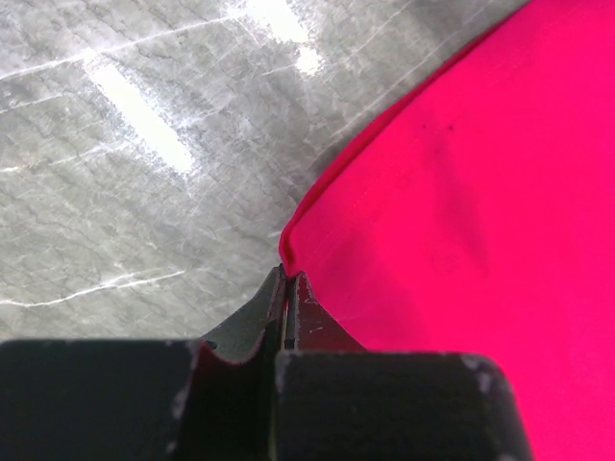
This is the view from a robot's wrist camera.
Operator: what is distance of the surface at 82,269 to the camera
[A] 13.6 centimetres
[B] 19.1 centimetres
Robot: B
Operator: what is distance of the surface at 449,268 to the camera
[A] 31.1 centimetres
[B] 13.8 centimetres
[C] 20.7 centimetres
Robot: C
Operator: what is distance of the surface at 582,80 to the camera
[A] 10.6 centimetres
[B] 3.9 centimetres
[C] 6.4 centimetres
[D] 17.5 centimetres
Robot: D
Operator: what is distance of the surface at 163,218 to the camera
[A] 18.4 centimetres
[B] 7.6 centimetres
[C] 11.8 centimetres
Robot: A
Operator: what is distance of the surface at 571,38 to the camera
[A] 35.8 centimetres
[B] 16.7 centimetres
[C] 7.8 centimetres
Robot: B
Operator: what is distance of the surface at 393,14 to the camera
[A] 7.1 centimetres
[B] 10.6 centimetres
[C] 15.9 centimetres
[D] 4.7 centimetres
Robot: C
